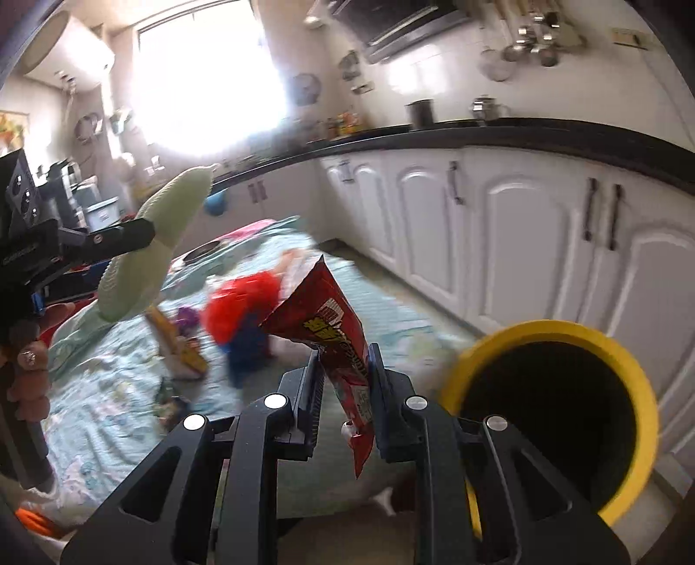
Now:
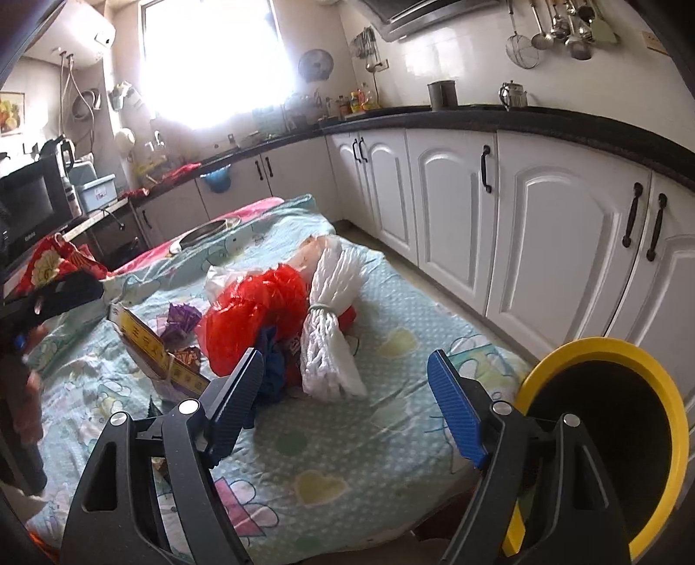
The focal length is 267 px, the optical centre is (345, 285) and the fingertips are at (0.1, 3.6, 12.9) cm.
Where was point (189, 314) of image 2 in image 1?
[193, 314]
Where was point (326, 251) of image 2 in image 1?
[298, 260]
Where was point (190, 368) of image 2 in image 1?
[194, 352]
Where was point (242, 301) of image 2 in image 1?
[232, 298]
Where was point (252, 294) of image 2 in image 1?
[239, 293]
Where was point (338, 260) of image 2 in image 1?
[307, 266]
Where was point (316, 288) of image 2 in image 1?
[287, 287]
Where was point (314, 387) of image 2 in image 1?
[292, 360]
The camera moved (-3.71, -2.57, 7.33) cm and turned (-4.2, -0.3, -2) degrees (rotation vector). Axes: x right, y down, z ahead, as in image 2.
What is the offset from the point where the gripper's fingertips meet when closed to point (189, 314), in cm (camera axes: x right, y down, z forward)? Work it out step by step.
In image 1: (193, 314)
Lens distortion: noticeable, but triangulation still works here
With the camera's turn undone = (193, 314) rotated by (4.2, 0.3, 2) degrees = (195, 289)
Shift in y = 289 - 314 = -25 px
Pixels from centre = 289 - 285 = 4 px
Depth = (focal length * move down - pixels from centre * move ahead) / shift = (267 * (-2.57) - 4 * 7.33) / (-25) = (-686.19 - 29.32) / (-25) = -715.51 / (-25) = 28.6 cm
Right of the camera ~ -19.2 cm
Down from the camera ~ 3.5 cm
From the fingertips = (right, down, depth) - fingertips = (-19.2, 3.5, 28.6) - (0.1, 3.6, 12.9) = (-19.3, -0.1, 15.7) cm
Between the fingers? no
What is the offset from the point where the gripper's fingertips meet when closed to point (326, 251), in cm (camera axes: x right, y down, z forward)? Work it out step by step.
In image 1: (298, 260)
Lens distortion: small
With the camera's turn undone = (298, 260) rotated by (4.2, 0.3, 2) degrees = (300, 238)
Shift in x = 300 - 326 = -26 px
Pixels from centre = 300 - 345 = -45 px
Depth = (focal length * move right - pixels from centre * move ahead) / shift = (267 * (-3.71) - (-45) * 7.33) / (-26) = (-990.57 - (-329.85)) / (-26) = -660.72 / (-26) = 25.4 cm
Right of the camera = (x - centre x) * depth / focal length = (326 - 345) * 25.4 / 267 = -1.8 cm
Down from the camera = (y - centre y) * depth / focal length = (251 - 285) * 25.4 / 267 = -3.2 cm
From the fingertips = (right, down, depth) - fingertips = (-1.8, -3.2, 25.4) - (0.1, 3.6, 12.9) = (-1.9, -6.8, 12.5) cm
Between the fingers? no
